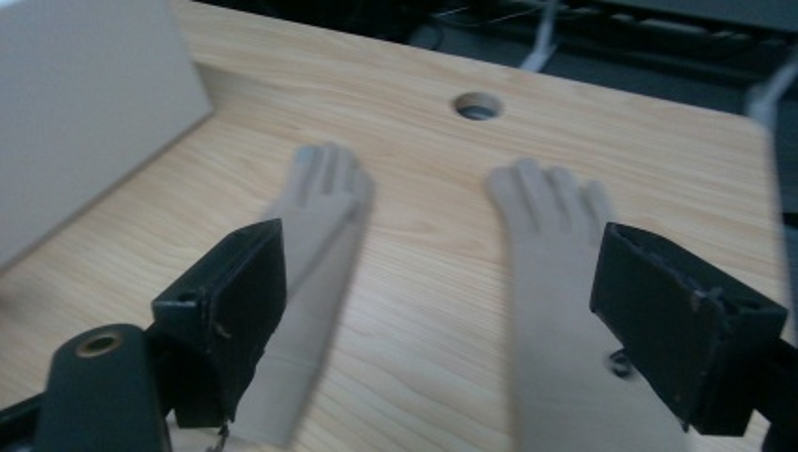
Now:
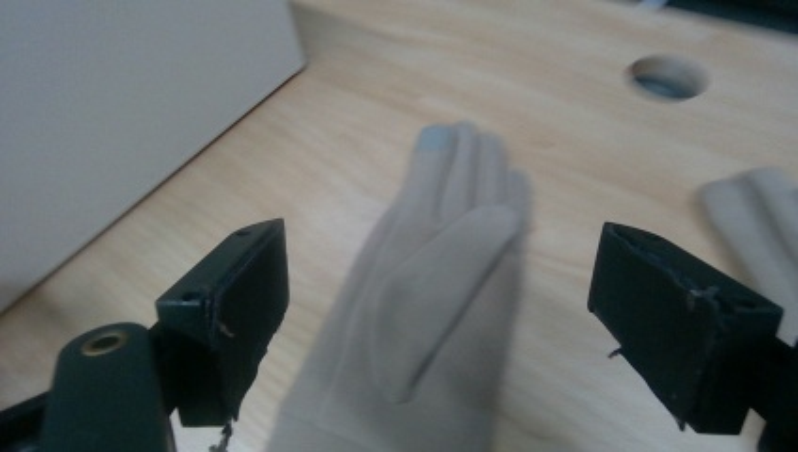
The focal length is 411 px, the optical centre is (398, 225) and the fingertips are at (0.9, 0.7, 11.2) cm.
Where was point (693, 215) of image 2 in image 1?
[482, 193]
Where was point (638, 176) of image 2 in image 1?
[450, 170]
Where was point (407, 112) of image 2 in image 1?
[290, 140]
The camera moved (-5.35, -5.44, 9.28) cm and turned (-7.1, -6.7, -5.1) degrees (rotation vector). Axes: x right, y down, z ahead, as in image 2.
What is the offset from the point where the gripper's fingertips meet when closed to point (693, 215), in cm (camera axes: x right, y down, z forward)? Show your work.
Match in image 1: (482, 193)
Lens distortion: small
Without the rotation = (482, 193) rotated by (7.1, 6.7, 5.1) degrees = (540, 149)
Shift in x = 540 - 693 = -153 px
Pixels from centre = 540 - 398 = 142 px
Depth = (focal length * move right - pixels from centre * move ahead) / shift = (411 * (-5.35) - 142 * 9.28) / (-153) = (-2198.85 - 1317.76) / (-153) = -3516.61 / (-153) = 23.0 cm
Right of the camera ~ 16.7 cm
Down from the camera ~ -0.6 cm
From the fingertips = (right, down, depth) - fingertips = (16.7, -0.6, 23.0) - (0.9, 0.7, 11.2) = (15.8, -1.3, 11.8) cm
Is that point where the fingertips would close? no
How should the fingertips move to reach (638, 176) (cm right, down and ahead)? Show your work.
Match in image 1: (450, 170)
Lens distortion: small
Without the rotation = (450, 170) rotated by (7.1, 6.7, 5.1) degrees = (509, 122)
Shift in x = 509 - 638 = -129 px
Pixels from centre = 509 - 398 = 111 px
Depth = (focal length * move right - pixels from centre * move ahead) / shift = (411 * (-5.35) - 111 * 9.28) / (-129) = (-2198.85 - 1030.08) / (-129) = -3228.93 / (-129) = 25.0 cm
Right of the camera ~ 14.8 cm
Down from the camera ~ -3.0 cm
From the fingertips = (right, down, depth) - fingertips = (14.8, -3.0, 25.0) - (0.9, 0.7, 11.2) = (13.9, -3.7, 13.8) cm
Is that point where the fingertips would close? no
